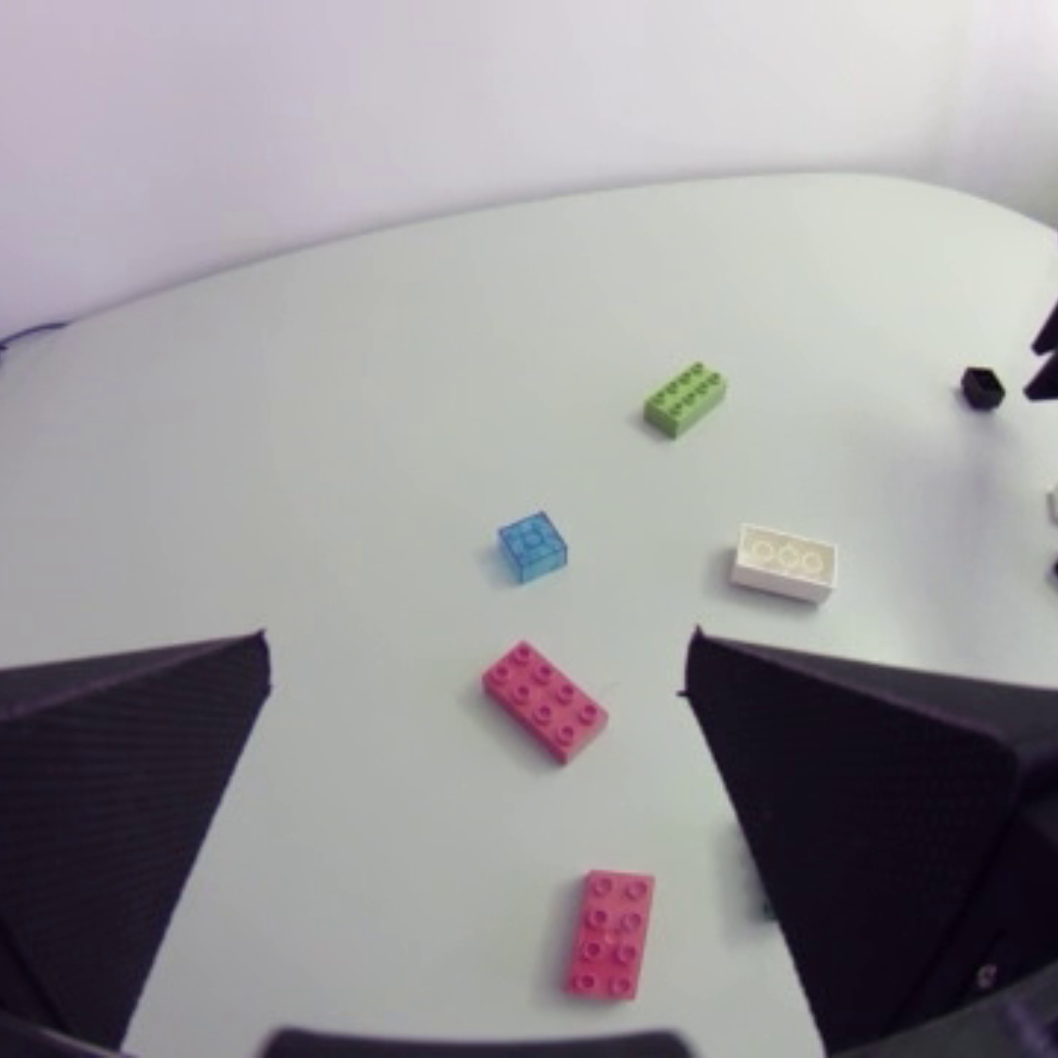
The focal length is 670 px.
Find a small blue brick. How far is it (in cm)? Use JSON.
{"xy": [536, 545], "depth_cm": 39.0}
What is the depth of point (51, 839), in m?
0.050
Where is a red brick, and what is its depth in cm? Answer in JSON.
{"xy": [545, 700], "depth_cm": 32.5}
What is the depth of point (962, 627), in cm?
33.4
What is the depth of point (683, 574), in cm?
38.8
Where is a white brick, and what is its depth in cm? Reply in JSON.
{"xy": [786, 562], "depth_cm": 37.1}
